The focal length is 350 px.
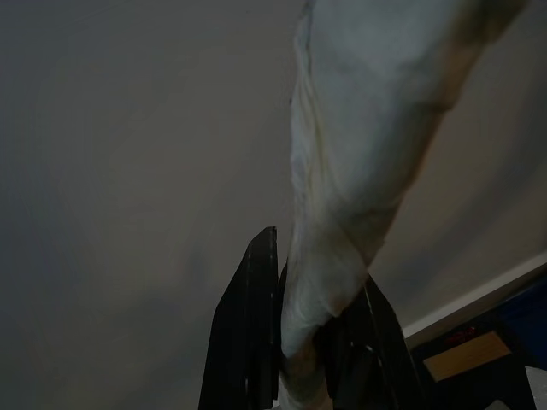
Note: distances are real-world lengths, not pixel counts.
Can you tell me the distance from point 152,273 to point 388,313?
0.34 m

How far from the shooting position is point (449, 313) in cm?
61.0

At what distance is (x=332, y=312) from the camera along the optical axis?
0.222ft

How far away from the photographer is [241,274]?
0.08m

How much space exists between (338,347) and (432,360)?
69.8 cm

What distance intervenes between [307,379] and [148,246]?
29.9cm

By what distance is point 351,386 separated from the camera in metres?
0.07

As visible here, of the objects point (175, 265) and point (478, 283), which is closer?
point (175, 265)

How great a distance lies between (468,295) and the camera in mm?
591

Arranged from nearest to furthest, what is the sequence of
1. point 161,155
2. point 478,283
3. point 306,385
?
point 306,385 → point 161,155 → point 478,283

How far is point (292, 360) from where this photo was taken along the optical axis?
72 mm

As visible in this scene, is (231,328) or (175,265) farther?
(175,265)

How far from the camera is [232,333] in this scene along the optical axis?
0.07 meters

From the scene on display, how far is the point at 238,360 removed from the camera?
0.06 metres

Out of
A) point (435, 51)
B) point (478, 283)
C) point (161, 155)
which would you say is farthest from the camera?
point (478, 283)

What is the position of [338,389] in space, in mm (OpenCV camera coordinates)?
(12, 37, 69)

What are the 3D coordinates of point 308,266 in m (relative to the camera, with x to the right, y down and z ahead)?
(0.006, 0.012, 0.065)

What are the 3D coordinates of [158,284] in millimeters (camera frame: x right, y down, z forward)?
(-129, 88, 375)

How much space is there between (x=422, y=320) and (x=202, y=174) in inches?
19.20

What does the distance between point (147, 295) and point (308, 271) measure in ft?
1.18

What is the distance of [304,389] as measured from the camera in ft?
0.26

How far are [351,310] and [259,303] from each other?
18mm
